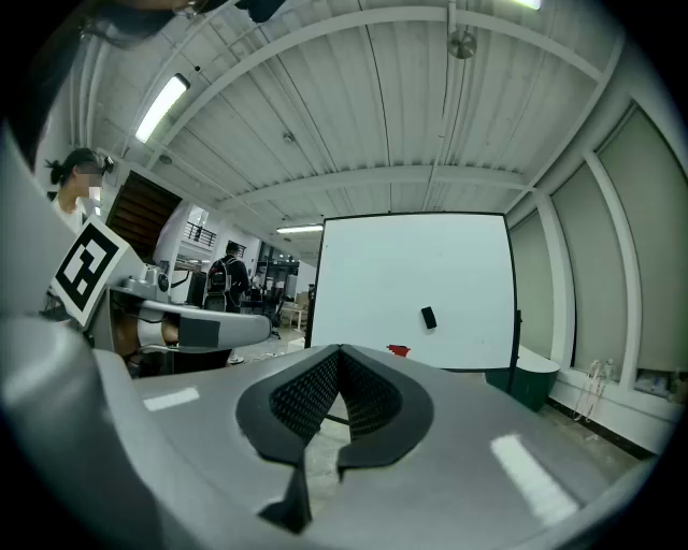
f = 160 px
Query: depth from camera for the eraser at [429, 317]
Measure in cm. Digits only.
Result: 68.0
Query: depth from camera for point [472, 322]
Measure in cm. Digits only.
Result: 61.1
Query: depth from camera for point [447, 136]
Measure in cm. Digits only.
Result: 109.7
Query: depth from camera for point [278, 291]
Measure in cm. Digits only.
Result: 340.0
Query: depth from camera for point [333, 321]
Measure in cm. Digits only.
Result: 83.6
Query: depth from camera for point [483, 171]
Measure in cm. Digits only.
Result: 128.9
